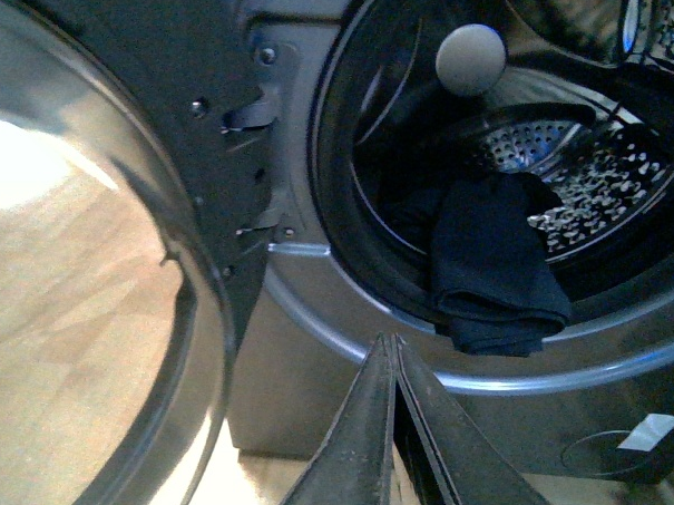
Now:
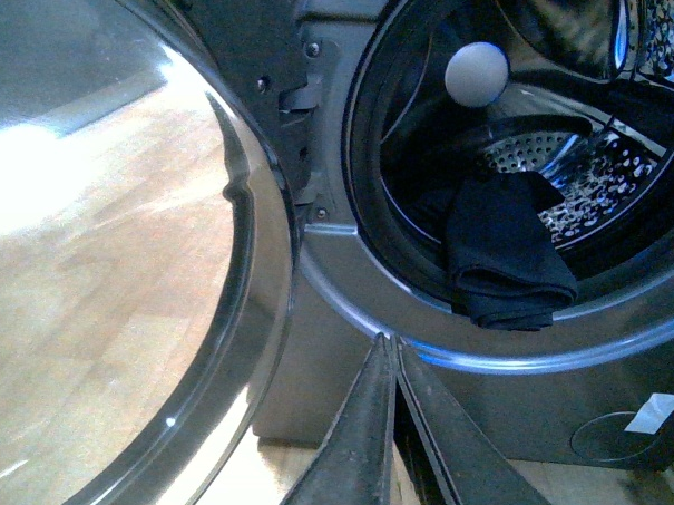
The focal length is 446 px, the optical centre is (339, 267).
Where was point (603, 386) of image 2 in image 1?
[596, 406]
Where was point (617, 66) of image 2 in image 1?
[626, 49]
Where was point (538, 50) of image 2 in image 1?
[538, 31]
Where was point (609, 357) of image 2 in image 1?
[604, 379]
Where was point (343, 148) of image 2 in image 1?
[309, 165]
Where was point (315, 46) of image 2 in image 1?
[270, 51]
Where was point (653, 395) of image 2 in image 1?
[649, 415]
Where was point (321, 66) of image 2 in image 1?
[278, 73]
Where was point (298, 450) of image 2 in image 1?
[280, 462]
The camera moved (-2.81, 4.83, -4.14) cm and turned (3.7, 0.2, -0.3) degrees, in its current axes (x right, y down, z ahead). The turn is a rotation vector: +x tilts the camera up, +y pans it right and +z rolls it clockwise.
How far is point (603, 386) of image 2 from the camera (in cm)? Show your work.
In image 1: (596, 406)
Lens distortion: small
Corrected for the turn = (596, 406) rotated by (-3.7, -0.2, 0.3) degrees = (599, 439)
Shift in y = 439 - 386 = 53 px
Pixels from centre = 439 - 267 = 172 px
Depth = (focal length × move down - pixels from centre × move ahead) / shift = (446 × 4.83 - 172 × (-4.14)) / 53 = (2154.18 - (-712.08)) / 53 = 2866.26 / 53 = 54.1 cm
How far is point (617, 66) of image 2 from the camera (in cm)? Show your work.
In image 1: (626, 49)
Lens distortion: small
Corrected for the turn = (626, 49) rotated by (-3.7, -0.2, 0.3) degrees = (617, 86)
Shift in y = 86 - 66 = 20 px
Pixels from centre = 86 - 267 = -181 px
Depth = (focal length × move down - pixels from centre × move ahead) / shift = (446 × 4.83 - (-181) × (-4.14)) / 20 = (2154.18 - 749.34) / 20 = 1404.84 / 20 = 70.2 cm
